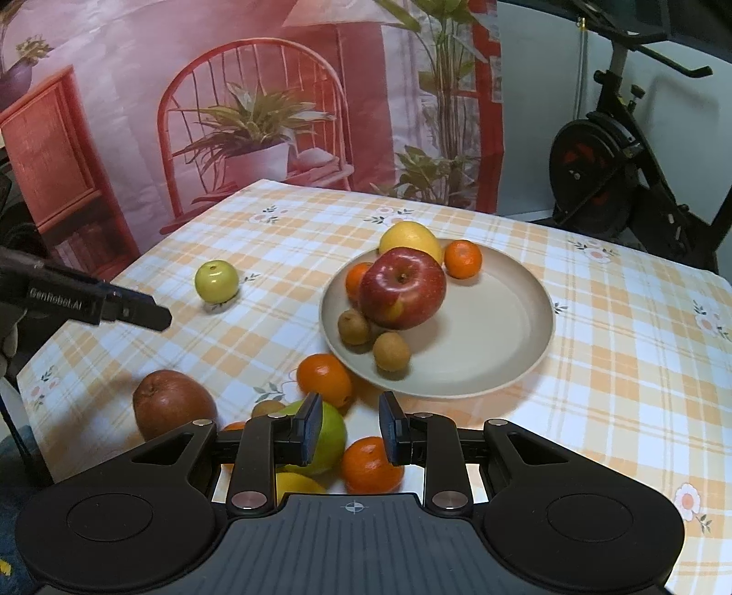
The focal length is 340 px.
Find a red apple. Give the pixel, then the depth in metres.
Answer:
[403,289], 0.241 metres

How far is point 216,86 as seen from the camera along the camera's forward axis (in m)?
0.522

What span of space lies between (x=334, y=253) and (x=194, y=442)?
33.8 cm

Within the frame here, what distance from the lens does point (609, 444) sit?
0.176 meters

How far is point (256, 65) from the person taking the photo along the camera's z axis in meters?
0.525

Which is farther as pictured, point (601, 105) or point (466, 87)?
point (601, 105)

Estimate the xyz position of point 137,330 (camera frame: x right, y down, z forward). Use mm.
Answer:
(-245, 11, 340)

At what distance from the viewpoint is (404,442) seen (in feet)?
0.314

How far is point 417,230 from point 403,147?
23.56 inches

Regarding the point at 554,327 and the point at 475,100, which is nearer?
the point at 554,327

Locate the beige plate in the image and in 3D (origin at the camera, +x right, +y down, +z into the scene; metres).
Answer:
(503, 330), at (0.129, 0.008, 0.267)

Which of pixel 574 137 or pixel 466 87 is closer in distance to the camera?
pixel 466 87

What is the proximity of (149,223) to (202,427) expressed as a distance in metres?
0.716

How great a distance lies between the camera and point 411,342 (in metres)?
0.273

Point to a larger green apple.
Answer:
(320, 442)

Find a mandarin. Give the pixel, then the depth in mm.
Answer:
(372, 465), 177 mm

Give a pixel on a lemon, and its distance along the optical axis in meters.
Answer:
(412, 238), 0.295 meters

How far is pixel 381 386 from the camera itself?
0.718 feet

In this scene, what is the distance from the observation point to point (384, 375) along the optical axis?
24.9 cm

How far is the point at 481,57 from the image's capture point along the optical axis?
2.199 feet

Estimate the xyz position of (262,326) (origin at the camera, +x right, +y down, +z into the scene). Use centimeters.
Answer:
(-8.3, 0.5, 31.7)

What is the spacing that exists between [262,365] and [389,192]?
2.296 feet
